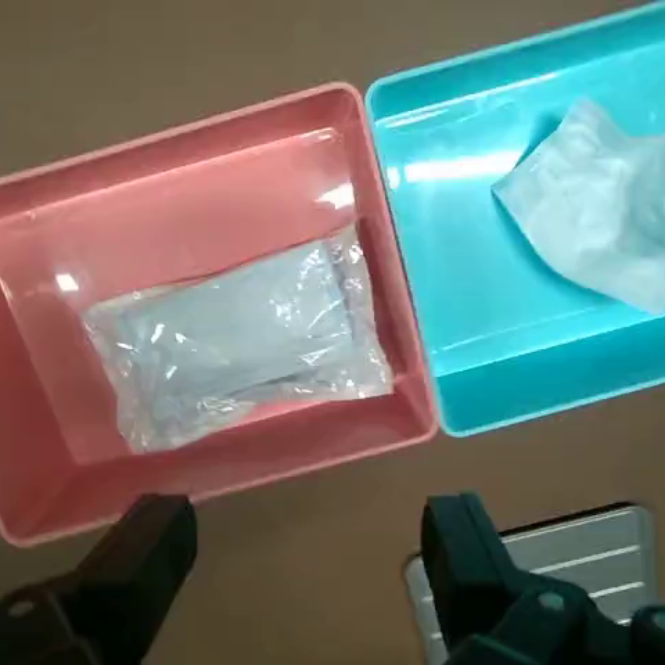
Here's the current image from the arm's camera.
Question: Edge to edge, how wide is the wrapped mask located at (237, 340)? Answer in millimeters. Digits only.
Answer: 113

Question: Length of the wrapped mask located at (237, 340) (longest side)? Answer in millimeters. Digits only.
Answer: 225

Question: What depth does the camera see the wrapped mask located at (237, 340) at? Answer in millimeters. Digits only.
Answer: 424

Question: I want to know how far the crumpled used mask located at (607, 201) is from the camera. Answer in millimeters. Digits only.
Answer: 415

